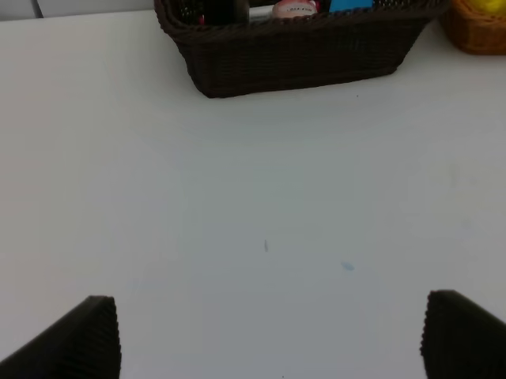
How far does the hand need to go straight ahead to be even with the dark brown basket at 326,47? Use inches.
15.7 in

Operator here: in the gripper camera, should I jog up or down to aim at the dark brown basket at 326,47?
Up

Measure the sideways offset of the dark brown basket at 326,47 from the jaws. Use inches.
2.7 in right

